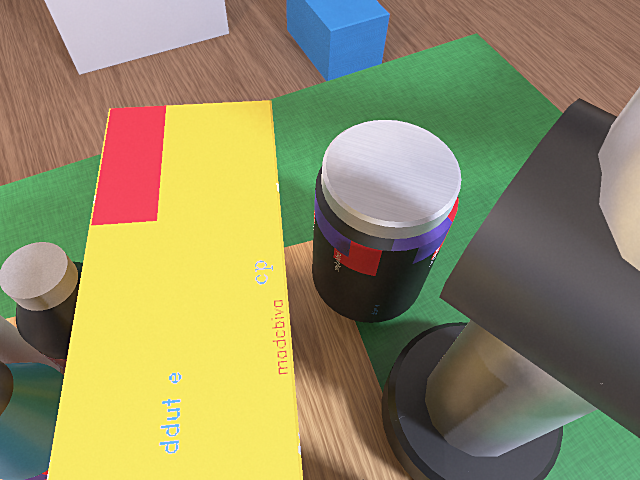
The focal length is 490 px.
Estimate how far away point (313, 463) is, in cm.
30.2
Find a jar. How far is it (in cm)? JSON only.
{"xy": [381, 217], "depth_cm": 25.0}
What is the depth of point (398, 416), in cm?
28.5
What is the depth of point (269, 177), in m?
0.166
